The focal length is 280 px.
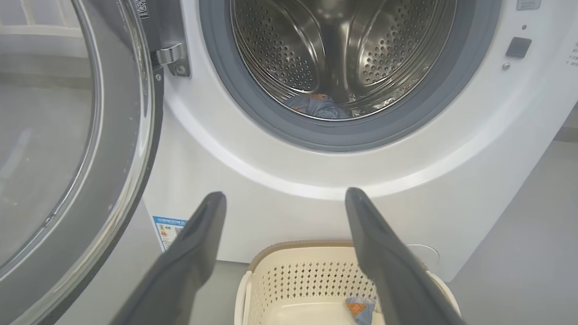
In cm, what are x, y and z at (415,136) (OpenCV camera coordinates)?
(18.0, -3.6, 38.9)

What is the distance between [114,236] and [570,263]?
3.082ft

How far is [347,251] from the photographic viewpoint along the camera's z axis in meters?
0.475

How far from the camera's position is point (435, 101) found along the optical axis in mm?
355

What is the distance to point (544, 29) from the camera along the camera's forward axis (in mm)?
293

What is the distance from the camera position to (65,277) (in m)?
0.189

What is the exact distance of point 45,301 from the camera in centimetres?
17.3

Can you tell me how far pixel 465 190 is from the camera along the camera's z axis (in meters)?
0.409

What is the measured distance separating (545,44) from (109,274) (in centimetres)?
79.2

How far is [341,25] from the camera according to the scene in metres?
0.640

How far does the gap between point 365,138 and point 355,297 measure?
0.323 meters

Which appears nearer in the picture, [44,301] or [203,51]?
[44,301]

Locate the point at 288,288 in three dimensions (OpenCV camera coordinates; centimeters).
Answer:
(0.0, 23.5, 51.0)

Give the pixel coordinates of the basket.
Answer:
[298,291]

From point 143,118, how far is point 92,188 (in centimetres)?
9.7

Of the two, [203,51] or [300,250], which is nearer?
[203,51]

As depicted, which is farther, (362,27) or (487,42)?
(362,27)

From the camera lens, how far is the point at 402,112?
38.1 cm
